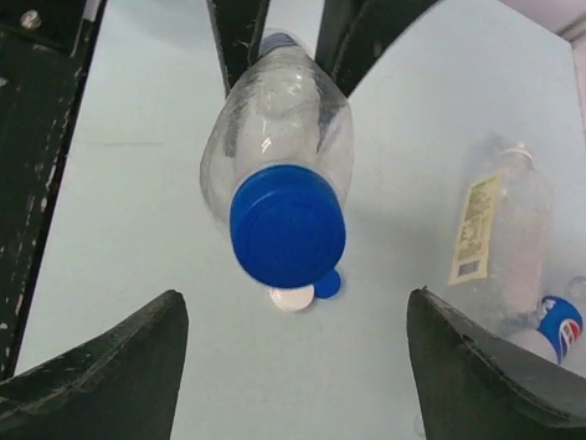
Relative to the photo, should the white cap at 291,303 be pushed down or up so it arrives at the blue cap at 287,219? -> up
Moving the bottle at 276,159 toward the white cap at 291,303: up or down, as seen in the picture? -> down
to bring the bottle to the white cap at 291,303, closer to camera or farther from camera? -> farther
